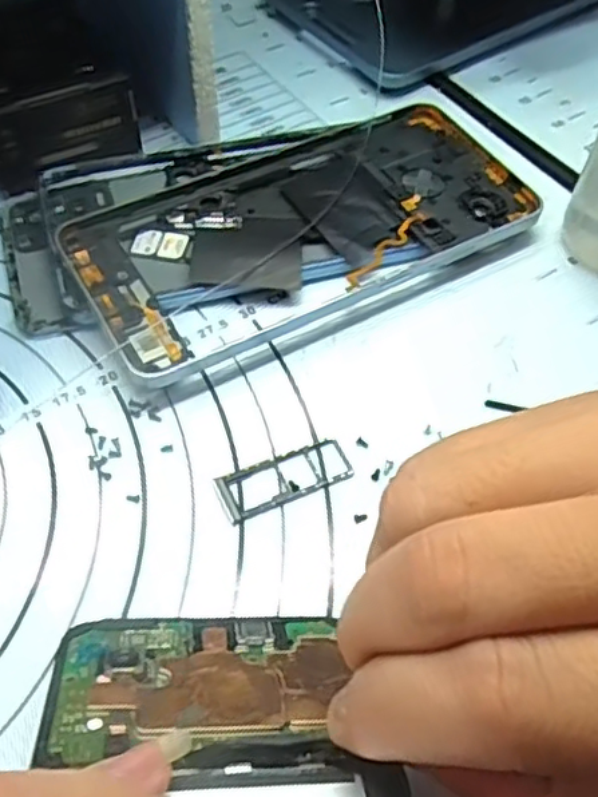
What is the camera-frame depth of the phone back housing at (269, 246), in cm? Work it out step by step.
Opposite edges: (93, 314), (488, 150)
Actual span parallel to the image plane: about 15.5 cm
Span in the image = sqrt((488 - 93)^2 + (314 - 150)^2) = 428 px
Focal length: about 770 px
Depth = focal length * actual span / span in the image = 770 * 15.5 / 428 = 27.9 cm
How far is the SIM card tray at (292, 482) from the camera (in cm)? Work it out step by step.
Opposite edges: (223, 502), (345, 453)
Actual span parallel to the image plane: about 3.8 cm
Span in the image = sqrt((345 - 223)^2 + (502 - 453)^2) = 131 px
Depth = focal length * actual span / span in the image = 770 * 3.8 / 131 = 22.3 cm
